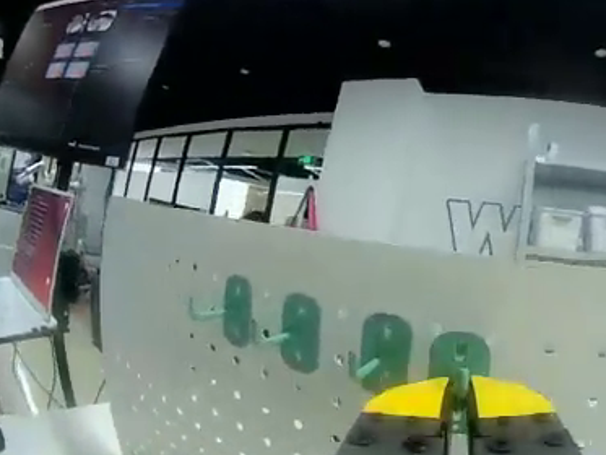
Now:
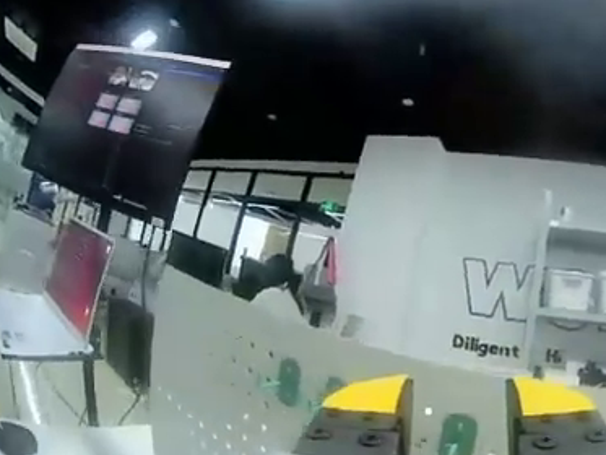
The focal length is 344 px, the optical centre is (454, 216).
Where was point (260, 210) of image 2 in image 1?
[238, 171]
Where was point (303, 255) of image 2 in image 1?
[282, 212]
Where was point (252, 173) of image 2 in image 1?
[227, 132]
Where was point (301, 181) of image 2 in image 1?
[277, 135]
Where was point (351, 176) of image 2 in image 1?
[328, 125]
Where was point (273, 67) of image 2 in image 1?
[244, 19]
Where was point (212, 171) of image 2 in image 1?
[187, 136]
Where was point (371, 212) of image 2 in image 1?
[349, 157]
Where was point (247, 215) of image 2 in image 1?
[225, 177]
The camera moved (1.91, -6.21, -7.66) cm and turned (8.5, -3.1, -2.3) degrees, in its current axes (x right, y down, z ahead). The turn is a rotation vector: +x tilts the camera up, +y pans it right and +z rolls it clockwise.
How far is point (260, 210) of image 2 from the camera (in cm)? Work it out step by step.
Match in image 1: (238, 171)
Lens distortion: too large to triangulate
Depth by eye ~ 412.7 cm
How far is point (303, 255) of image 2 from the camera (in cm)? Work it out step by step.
Match in image 1: (282, 212)
Lens distortion: too large to triangulate
Depth by eye ~ 376.1 cm
